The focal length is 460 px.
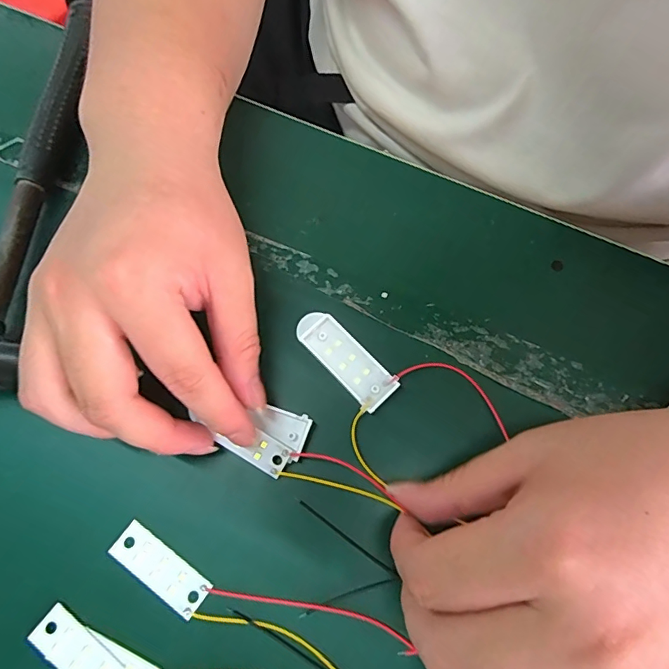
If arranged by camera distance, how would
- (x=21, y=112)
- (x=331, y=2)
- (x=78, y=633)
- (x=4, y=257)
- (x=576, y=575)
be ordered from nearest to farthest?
(x=576, y=575)
(x=78, y=633)
(x=4, y=257)
(x=21, y=112)
(x=331, y=2)

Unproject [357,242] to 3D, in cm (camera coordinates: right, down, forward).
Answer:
(1.4, -5.0, 25.2)

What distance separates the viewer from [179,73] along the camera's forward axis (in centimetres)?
20.8

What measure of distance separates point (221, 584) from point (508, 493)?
0.127 m

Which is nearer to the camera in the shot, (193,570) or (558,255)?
(193,570)

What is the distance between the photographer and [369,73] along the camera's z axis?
29.5 centimetres

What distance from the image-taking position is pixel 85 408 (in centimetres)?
17.8

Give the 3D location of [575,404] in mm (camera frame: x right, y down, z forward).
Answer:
(117, 33, 216)

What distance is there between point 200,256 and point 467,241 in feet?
0.454

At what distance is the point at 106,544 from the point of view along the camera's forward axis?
0.684 ft

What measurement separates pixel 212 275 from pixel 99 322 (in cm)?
4.5

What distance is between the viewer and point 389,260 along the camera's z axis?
0.246 metres

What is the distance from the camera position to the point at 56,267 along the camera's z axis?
0.564 feet

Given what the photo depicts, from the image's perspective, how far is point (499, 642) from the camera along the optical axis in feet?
0.415

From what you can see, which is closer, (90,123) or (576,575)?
(576,575)

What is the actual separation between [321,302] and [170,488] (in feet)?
0.371

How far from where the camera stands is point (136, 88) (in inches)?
8.01

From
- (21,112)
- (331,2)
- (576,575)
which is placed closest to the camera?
(576,575)

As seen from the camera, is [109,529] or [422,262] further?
[422,262]

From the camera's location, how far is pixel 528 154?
0.244 meters

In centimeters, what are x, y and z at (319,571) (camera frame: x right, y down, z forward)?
(-0.6, 10.2, 20.0)

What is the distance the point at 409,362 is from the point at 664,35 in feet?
0.523

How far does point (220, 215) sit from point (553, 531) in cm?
16.8
